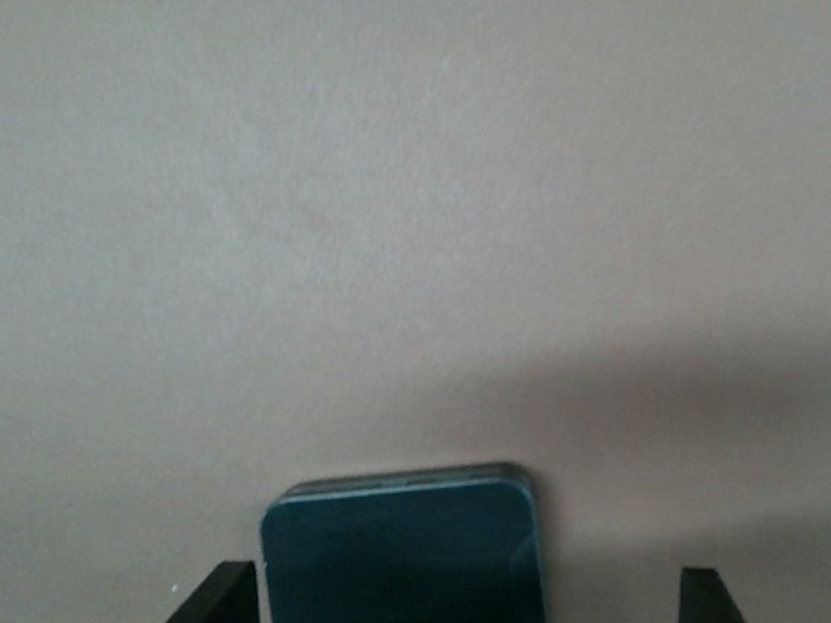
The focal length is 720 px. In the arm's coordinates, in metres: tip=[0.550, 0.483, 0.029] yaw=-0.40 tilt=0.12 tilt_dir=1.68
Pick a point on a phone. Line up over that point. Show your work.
Phone: pixel (410, 620)
Going straight down, the gripper lands at: (483, 557)
Gap right in the picture ≈ -0.020 m
Gap up in the picture ≈ -0.017 m
Picture right, in the arm's axes = (cos(yaw), sin(yaw)) = (cos(-0.40), sin(-0.40)) = (0.921, -0.389)
Picture up, in the arm's axes = (-sin(yaw), cos(yaw)) = (0.389, 0.921)
Move = gap right × picture right + gap up × picture up = -0.020 × (0.921, -0.389) + (-0.017) × (0.389, 0.921) = (-0.025, -0.008) m
Target = tip + move = (0.550, 0.483) + (-0.025, -0.008) = (0.525, 0.475) m
Distance to move = √((-0.025)² + (-0.008)²) = 0.026 m
Lined up to begin with (within 0.02 m)? 0.026 ≥ 0.02, so no
